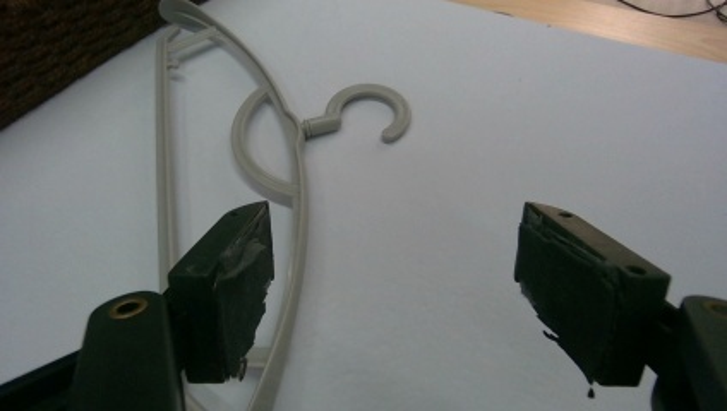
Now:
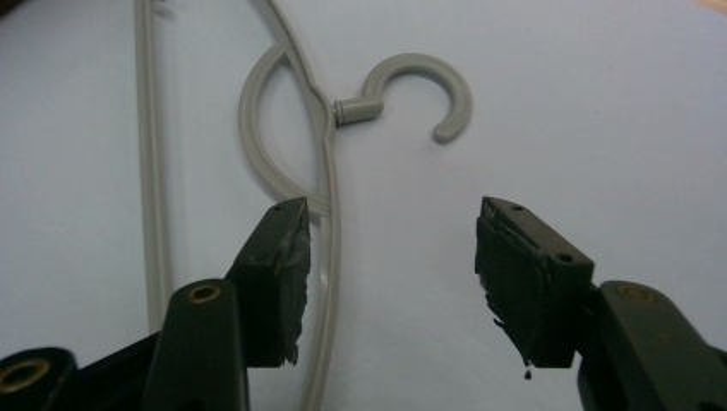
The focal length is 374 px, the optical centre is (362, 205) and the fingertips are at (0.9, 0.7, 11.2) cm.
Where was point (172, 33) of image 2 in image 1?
[183, 91]
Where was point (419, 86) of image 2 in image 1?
[369, 106]
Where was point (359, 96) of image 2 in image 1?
[322, 115]
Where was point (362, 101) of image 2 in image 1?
[324, 118]
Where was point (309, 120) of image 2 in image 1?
[285, 137]
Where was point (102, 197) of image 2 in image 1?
[124, 205]
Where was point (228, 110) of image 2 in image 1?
[224, 137]
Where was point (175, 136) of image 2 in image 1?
[183, 158]
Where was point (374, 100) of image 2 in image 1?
[334, 116]
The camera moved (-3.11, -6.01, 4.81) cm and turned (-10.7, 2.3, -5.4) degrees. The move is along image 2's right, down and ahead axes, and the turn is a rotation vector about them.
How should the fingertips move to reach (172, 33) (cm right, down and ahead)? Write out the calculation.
In image 1: (183, 91)
Lens distortion: small
With the camera's turn undone = (183, 91) rotated by (10.7, -2.3, 5.4) degrees = (164, -14)
Shift in y = -14 - 33 = -47 px
Pixels from centre = -14 - 205 = -219 px
Depth = (focal length * move down - pixels from centre * move ahead) / shift = (374 * (-6.01) - (-219) * 4.81) / (-47) = (-2247.74 - (-1053.39)) / (-47) = -1194.35 / (-47) = 25.4 cm
Right of the camera: about -13.0 cm
Down from the camera: about -11.8 cm
From the fingertips = (right, down, depth) - fingertips = (-13.0, -11.8, 25.4) - (0.9, 0.7, 11.2) = (-13.9, -12.5, 14.2) cm
Would closing now pinch that exact spot? no
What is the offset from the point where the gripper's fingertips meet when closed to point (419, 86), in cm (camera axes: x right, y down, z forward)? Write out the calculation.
In image 1: (369, 106)
Lens distortion: small
With the camera's turn undone = (369, 106) rotated by (10.7, -2.3, 5.4) degrees = (367, 27)
Shift in y = 27 - 86 = -59 px
Pixels from centre = 27 - 205 = -178 px
Depth = (focal length * move down - pixels from centre * move ahead) / shift = (374 * (-6.01) - (-178) * 4.81) / (-59) = (-2247.74 - (-856.18)) / (-59) = -1391.56 / (-59) = 23.6 cm
Right of the camera = (x - centre x) * depth / focal length = (419 - 362) * 23.6 / 374 = 3.6 cm
Down from the camera = (y - centre y) * depth / focal length = (86 - 205) * 23.6 / 374 = -7.5 cm
From the fingertips = (right, down, depth) - fingertips = (3.6, -7.5, 23.6) - (0.9, 0.7, 11.2) = (2.7, -8.2, 12.4) cm
Would closing now pinch that exact spot? no
